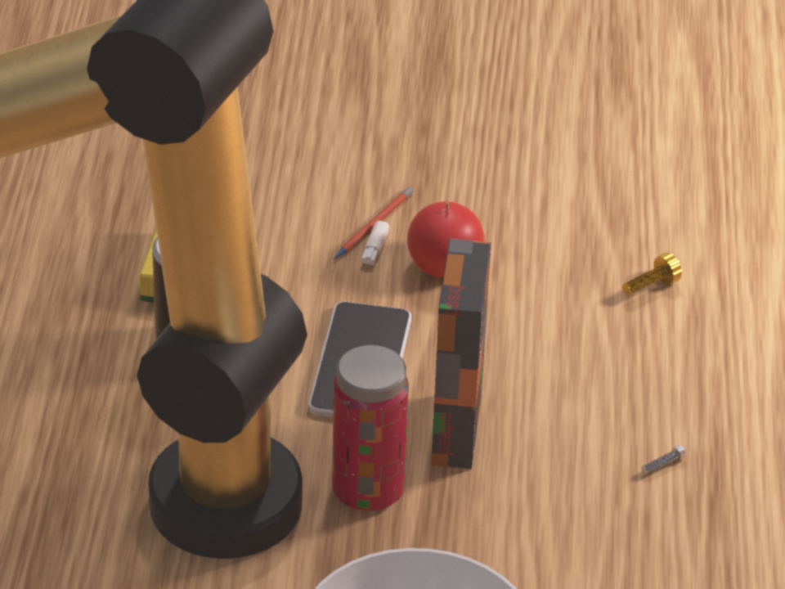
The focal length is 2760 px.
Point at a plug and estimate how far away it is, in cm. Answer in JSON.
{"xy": [375, 242], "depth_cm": 258.6}
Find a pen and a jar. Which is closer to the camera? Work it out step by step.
Pen: pixel (373, 222), depth ~ 261.8 cm
Jar: pixel (370, 428), depth ~ 226.8 cm
Comparison: 226.8 < 261.8
Answer: jar
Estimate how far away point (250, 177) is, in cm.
267.6
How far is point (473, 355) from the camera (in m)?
2.293
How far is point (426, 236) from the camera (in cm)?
253.0
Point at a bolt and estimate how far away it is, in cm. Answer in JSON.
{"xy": [665, 459], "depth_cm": 238.3}
